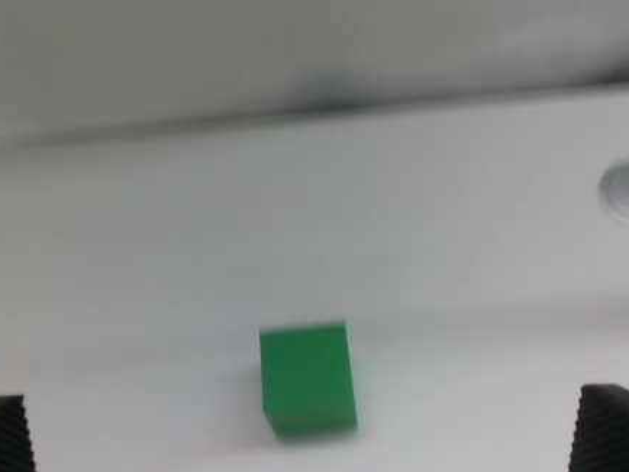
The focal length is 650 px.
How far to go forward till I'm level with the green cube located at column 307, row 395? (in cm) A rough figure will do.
Counting only the direction the gripper points, the green cube located at column 307, row 395 is ahead of the jaw tips by 22 cm.
